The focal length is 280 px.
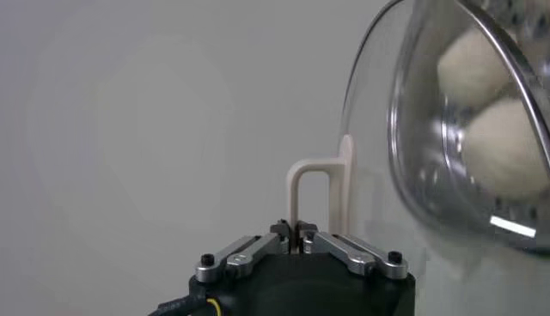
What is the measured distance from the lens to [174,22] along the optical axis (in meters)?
0.499

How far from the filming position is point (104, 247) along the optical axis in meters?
0.584

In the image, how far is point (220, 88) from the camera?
1.701 ft

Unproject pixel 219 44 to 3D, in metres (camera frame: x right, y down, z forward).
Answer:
(-0.104, -0.209, 0.505)

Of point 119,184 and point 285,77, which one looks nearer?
point 285,77

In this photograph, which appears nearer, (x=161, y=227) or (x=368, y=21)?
(x=368, y=21)

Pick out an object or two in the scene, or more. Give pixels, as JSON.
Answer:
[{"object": "cover", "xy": [378, 112]}]

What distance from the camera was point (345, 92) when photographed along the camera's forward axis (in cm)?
52.4

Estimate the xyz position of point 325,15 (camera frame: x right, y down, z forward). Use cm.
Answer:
(8.5, -25.8, 50.1)

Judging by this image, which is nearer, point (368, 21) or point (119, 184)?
point (368, 21)

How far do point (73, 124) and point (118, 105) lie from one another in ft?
0.320

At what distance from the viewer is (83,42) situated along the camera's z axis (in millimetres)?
504

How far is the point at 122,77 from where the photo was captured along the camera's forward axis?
517mm

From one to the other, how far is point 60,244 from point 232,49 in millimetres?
533

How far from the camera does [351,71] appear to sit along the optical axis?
515 mm

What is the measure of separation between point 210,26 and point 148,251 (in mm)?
462

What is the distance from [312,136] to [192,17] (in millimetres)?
303

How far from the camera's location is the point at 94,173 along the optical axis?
0.553 m
